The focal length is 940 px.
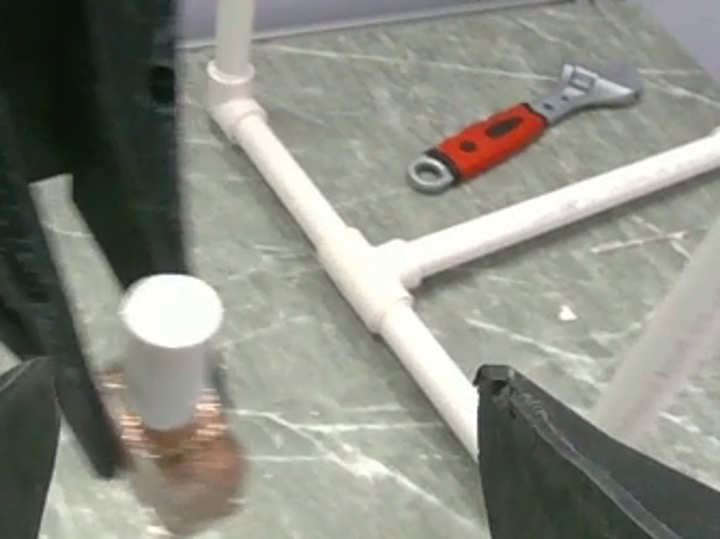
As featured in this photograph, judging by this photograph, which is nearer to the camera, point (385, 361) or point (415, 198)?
point (385, 361)

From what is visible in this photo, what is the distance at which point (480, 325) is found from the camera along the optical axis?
0.612 metres

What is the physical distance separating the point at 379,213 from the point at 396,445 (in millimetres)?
188

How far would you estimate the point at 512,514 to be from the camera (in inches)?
4.95

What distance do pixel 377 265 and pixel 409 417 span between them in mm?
98

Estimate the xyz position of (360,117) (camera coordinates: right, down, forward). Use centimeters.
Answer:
(-0.2, -12.0, 73.2)

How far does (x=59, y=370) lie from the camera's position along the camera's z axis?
0.186 meters

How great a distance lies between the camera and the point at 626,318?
636 mm

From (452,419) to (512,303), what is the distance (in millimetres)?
119

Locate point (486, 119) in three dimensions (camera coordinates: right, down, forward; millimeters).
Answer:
(96, -117, 731)

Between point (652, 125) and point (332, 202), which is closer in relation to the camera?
point (332, 202)

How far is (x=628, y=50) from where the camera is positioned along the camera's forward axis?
0.849 m

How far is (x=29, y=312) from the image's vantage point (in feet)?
0.596

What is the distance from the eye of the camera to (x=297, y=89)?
74.6cm

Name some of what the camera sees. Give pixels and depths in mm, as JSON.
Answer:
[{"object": "red-handled wrench", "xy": [508, 136], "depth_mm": 721}]

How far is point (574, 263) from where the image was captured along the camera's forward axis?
2.176ft

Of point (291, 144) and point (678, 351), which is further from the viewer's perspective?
point (291, 144)

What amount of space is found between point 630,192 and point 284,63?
29.2cm
